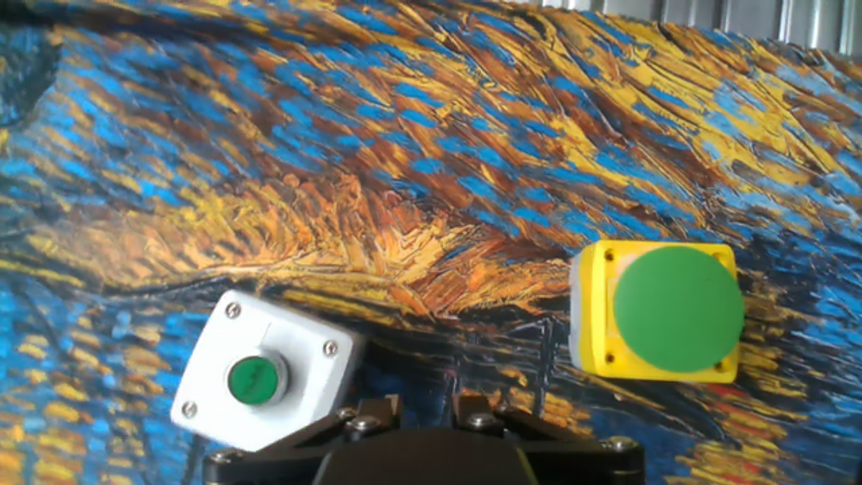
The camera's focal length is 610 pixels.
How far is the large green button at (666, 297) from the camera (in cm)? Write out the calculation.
True size ≈ 6.0 cm
Edge pixels: (632, 263), (725, 355)
Size in pixels = √((725 − 632)² + (355 − 263)²) = 131 px
Depth = focal length × true size / size in pixels = 610 × 6.0 / 131 = 27.9 cm
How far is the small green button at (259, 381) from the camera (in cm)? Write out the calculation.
True size ≈ 2.3 cm
Edge pixels: (228, 381), (278, 381)
Size in pixels = 278 − 228 = 50 px
Depth = focal length × true size / size in pixels = 610 × 2.3 / 50 = 28.1 cm
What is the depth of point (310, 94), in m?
0.398
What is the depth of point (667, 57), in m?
0.397
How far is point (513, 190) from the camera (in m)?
0.386
